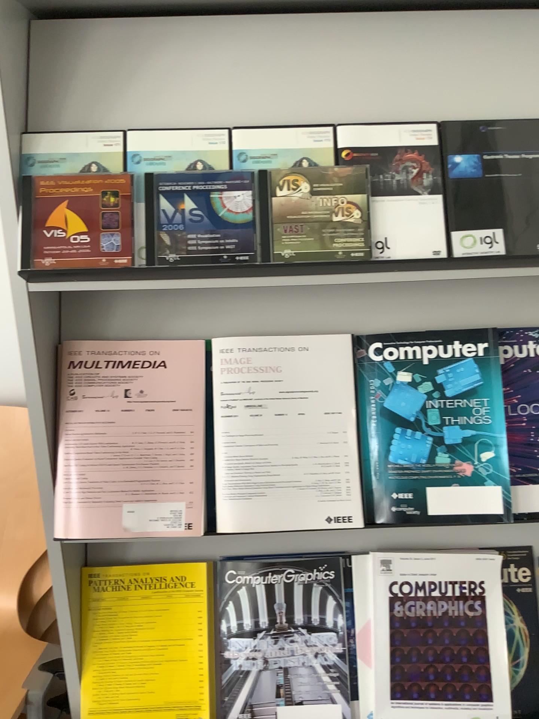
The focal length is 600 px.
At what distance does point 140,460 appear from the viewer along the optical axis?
0.84 meters

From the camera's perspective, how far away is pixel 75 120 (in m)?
0.80

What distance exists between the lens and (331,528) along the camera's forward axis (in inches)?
33.7

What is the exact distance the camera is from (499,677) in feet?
3.10

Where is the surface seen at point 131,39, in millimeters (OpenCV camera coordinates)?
(-186, -427, 818)

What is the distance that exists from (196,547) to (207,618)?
4.3 inches

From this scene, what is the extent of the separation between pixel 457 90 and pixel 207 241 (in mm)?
403

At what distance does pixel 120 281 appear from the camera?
30.3 inches

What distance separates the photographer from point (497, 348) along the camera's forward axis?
880mm

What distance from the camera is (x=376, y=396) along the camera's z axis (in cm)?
88

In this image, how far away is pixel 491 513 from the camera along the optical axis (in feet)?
2.73

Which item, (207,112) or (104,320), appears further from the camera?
(104,320)

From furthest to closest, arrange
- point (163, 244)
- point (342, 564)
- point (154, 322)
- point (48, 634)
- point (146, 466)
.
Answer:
point (48, 634), point (342, 564), point (154, 322), point (146, 466), point (163, 244)

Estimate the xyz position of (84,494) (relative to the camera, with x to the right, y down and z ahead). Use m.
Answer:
(-0.26, 0.20, 0.83)

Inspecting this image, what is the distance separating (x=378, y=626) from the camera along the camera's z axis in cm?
95

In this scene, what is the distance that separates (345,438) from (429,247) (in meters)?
0.29

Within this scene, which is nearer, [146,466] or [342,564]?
[146,466]

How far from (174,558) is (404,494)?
0.40 metres

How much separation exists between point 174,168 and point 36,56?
26 centimetres

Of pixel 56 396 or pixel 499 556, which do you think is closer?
pixel 56 396

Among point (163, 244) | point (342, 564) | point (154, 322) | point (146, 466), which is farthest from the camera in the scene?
point (342, 564)

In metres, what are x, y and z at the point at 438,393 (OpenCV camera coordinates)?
(0.25, 0.06, 0.87)

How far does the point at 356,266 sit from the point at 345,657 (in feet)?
2.06
